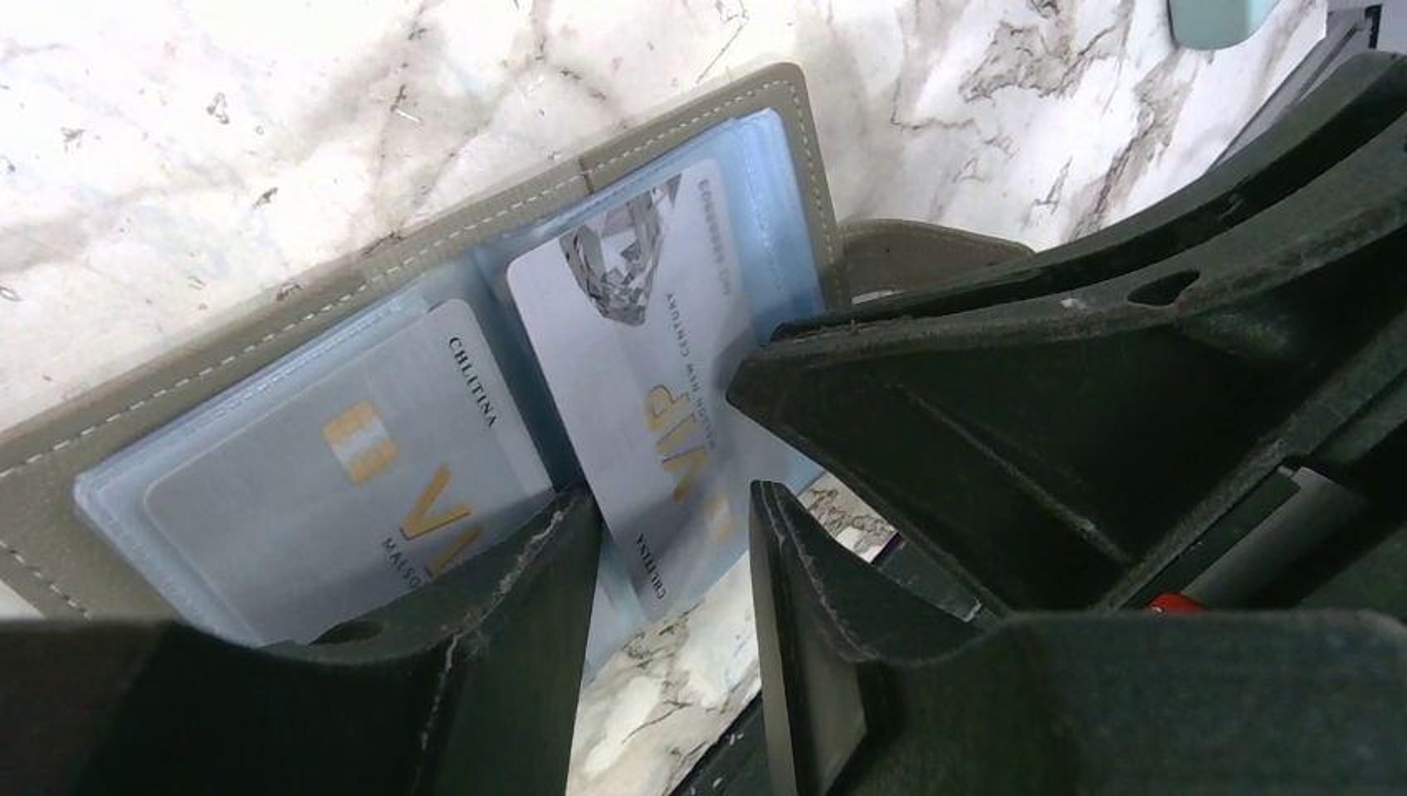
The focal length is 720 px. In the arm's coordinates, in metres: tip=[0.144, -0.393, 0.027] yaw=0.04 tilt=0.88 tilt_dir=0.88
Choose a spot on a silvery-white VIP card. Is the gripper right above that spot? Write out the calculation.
Silvery-white VIP card: pixel (384, 476)
Where the gripper would land: (657, 488)
Gap right in the image ≈ -0.054 m
Gap up in the image ≈ 0.017 m
Image right, in the arm's axes = (cos(yaw), sin(yaw)) = (cos(0.04), sin(0.04)) = (0.999, 0.040)
Image up, in the arm's axes = (-sin(yaw), cos(yaw)) = (-0.040, 0.999)
Move = gap right * image right + gap up * image up = -0.054 * (0.999, 0.040) + 0.017 * (-0.040, 0.999) = (-0.055, 0.015) m
Target = tip + move = (0.144, -0.393) + (-0.055, 0.015) = (0.089, -0.378) m
Length of the move = sqrt((-0.055)^2 + 0.015^2) = 0.057 m
Lined up (within 0.02 m)? 0.057 >= 0.02, so no
